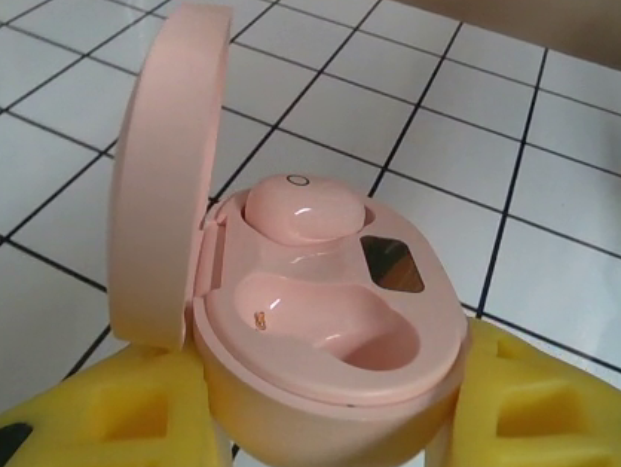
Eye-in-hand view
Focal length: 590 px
If this photo were mirrored left-to-right, would the lid at (171, 118) then appear to the left of the seated pink earbud at (297, 210)?
=> no
Sweeping your gaze from the left side of the picture, which of the lid at (171, 118) or the seated pink earbud at (297, 210) would you notice earlier?
=> the lid
